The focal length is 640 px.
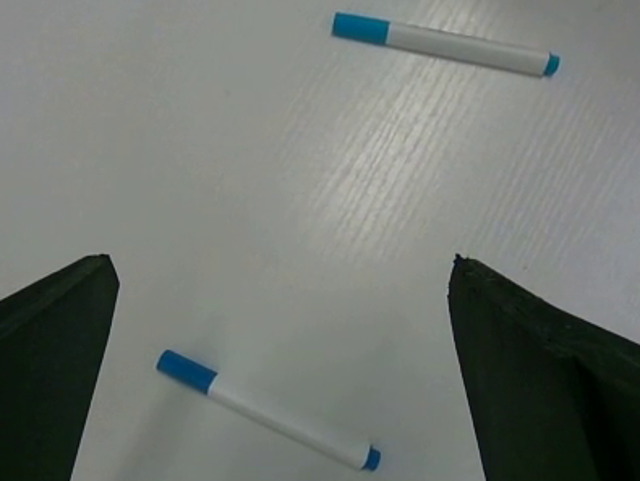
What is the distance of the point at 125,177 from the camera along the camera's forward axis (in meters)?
0.343

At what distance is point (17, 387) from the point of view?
10.1 cm

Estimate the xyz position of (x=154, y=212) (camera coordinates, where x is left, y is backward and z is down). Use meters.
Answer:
(0.089, -0.341, -0.015)

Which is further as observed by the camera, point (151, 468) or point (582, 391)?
point (151, 468)

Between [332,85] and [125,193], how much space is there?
127 millimetres

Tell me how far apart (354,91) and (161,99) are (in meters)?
0.106

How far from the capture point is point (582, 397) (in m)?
0.081

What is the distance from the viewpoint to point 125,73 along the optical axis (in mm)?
347

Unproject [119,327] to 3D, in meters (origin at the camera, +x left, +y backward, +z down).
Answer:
(0.107, -0.337, 0.046)

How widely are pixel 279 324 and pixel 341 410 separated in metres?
0.053

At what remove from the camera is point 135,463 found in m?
0.332

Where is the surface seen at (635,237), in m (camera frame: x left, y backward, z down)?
(-0.163, -0.331, -0.002)

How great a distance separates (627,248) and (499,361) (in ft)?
0.826

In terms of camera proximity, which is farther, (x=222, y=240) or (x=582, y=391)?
(x=222, y=240)

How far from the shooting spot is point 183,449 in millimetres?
332

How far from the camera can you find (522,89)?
0.338 metres

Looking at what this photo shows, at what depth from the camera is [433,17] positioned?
34.3 centimetres

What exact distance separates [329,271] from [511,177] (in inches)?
4.24

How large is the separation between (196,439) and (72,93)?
0.657ft

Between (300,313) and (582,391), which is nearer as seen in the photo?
(582,391)

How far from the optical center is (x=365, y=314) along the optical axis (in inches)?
13.12
